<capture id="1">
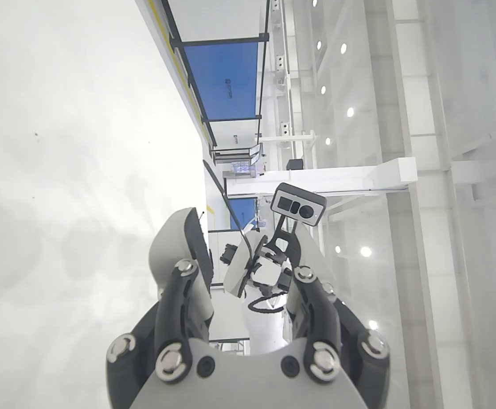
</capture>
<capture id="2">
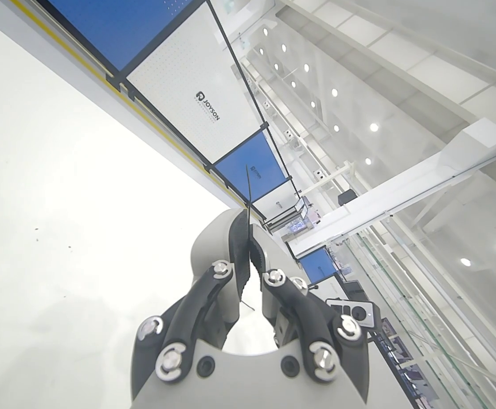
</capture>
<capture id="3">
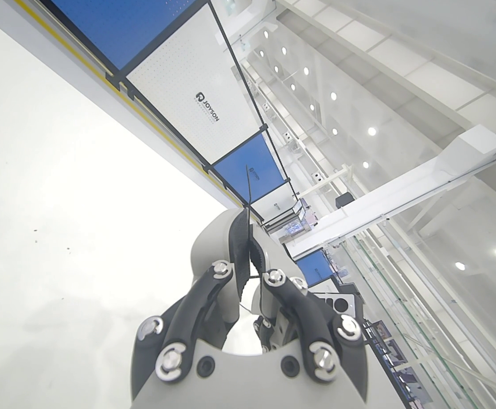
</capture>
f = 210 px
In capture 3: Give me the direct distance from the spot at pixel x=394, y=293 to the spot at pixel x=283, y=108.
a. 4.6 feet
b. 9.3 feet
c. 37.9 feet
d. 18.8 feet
d
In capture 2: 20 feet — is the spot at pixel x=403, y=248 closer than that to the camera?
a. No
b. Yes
b
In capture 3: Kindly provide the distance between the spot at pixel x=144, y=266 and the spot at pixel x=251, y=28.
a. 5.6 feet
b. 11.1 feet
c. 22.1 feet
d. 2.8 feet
c
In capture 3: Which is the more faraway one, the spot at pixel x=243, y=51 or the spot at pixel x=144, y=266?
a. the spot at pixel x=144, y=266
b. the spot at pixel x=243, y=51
b
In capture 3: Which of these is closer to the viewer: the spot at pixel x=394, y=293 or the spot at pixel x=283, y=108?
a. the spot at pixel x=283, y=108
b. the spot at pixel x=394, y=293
b
